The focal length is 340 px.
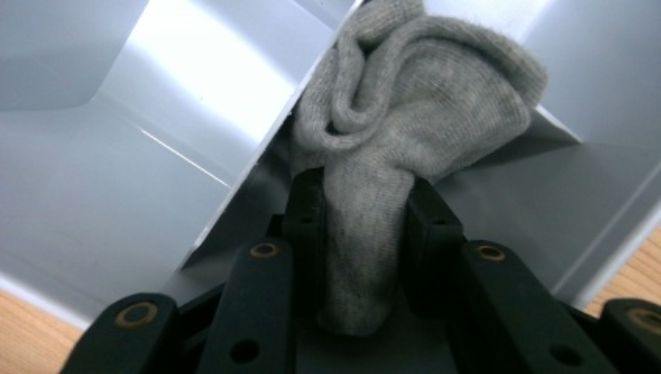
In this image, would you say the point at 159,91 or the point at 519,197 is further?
the point at 159,91

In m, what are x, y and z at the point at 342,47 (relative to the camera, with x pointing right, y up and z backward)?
(0.003, 0.034, -0.082)

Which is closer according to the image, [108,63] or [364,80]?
[364,80]

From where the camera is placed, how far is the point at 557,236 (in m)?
0.070

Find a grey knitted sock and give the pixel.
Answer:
[406, 133]

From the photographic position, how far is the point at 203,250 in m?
0.086

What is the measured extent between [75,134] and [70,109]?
0.017 meters

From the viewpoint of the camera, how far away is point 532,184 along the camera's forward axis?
0.084m

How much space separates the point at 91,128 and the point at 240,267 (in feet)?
0.264

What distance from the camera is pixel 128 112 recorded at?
0.394 feet

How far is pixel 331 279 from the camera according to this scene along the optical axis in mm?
87

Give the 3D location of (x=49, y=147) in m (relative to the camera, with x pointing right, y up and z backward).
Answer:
(-0.073, 0.010, -0.087)

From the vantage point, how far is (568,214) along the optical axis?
7.0 cm

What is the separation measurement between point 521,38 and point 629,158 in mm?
78

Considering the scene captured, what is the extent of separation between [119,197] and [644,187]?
0.113m

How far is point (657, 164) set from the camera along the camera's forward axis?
60mm

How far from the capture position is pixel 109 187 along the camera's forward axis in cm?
8.8

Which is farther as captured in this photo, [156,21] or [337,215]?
[156,21]
